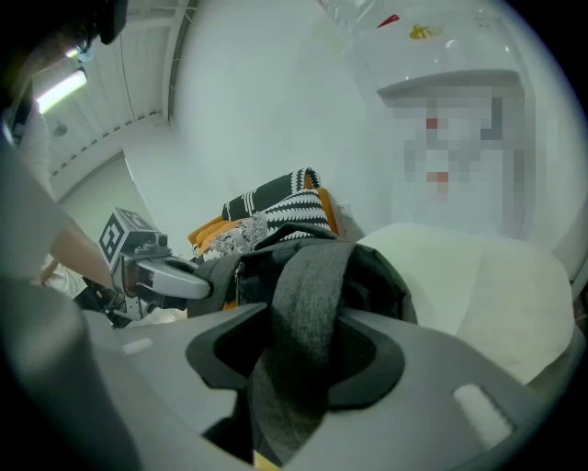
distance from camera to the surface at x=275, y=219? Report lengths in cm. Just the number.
46

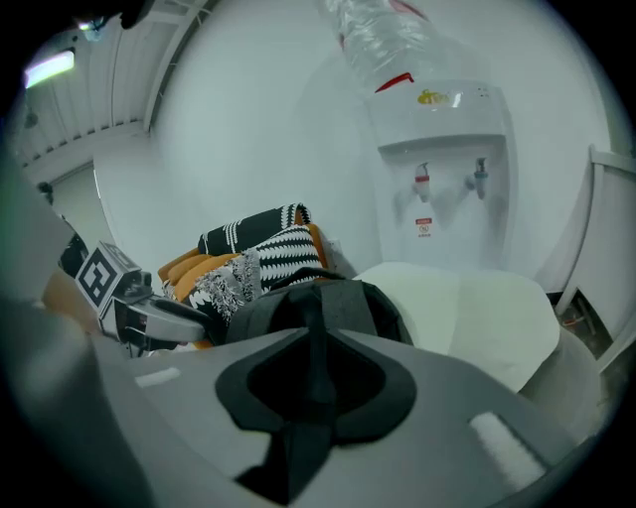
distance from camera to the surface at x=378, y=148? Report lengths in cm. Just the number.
23

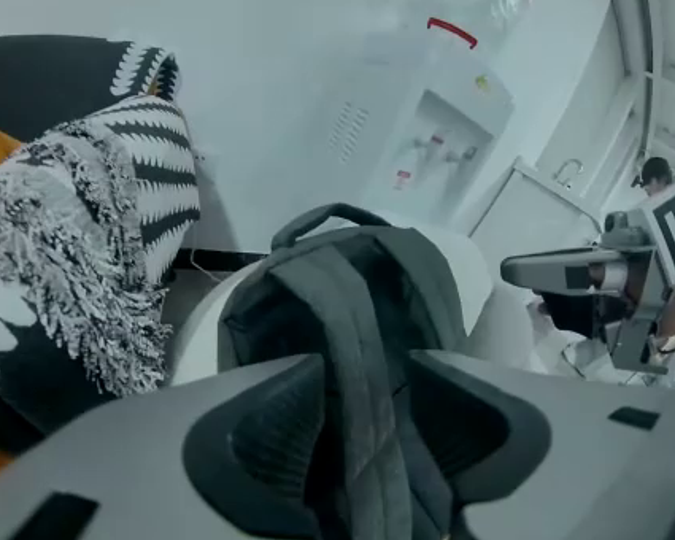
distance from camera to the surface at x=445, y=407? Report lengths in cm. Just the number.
8

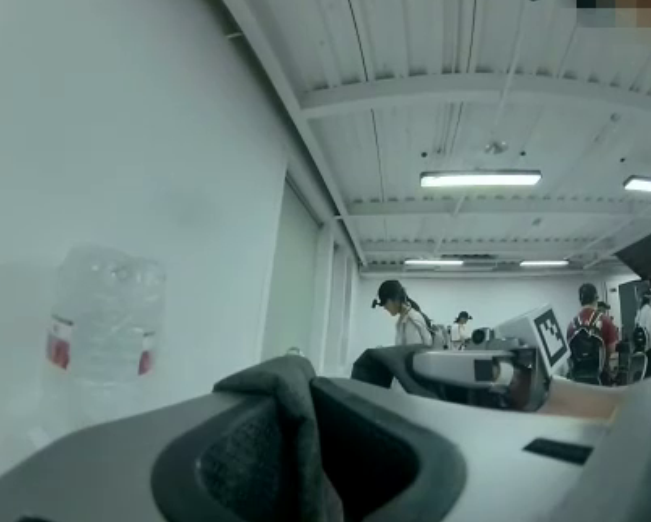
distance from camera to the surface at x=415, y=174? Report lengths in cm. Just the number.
270

